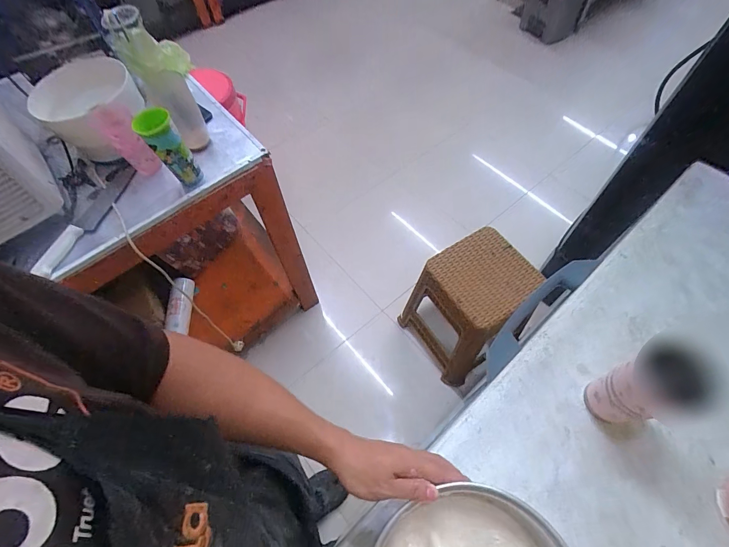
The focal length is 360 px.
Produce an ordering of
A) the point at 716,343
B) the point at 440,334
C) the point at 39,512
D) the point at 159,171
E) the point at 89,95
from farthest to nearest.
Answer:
the point at 440,334 > the point at 89,95 > the point at 159,171 > the point at 716,343 > the point at 39,512

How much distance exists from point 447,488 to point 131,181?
96.9 cm

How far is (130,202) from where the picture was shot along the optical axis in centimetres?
93.9

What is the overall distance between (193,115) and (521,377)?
97.2 centimetres

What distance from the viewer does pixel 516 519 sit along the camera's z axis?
0.449m

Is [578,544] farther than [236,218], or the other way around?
[236,218]

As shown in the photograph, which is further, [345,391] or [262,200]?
[345,391]

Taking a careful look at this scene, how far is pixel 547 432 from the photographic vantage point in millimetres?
550

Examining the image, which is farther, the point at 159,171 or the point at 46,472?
the point at 159,171

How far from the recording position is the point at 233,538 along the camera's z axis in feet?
0.925

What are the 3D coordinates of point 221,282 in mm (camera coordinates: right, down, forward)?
(-657, 43, 1655)

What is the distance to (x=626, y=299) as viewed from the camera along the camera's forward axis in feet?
2.084

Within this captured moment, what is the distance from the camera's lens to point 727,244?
0.677m

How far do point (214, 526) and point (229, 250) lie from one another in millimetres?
1457

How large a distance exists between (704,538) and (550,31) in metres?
2.012

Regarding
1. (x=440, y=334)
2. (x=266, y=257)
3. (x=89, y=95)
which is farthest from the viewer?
(x=266, y=257)

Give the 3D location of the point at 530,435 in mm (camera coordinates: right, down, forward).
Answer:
(253, 247, 549)

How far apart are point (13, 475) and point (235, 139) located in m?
0.946

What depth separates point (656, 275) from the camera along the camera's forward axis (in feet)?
2.133

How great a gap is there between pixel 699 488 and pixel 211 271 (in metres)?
1.648

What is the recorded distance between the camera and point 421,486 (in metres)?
0.406

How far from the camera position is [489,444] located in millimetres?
544

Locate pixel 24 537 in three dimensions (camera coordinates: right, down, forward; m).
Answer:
(-0.150, 0.117, 0.159)
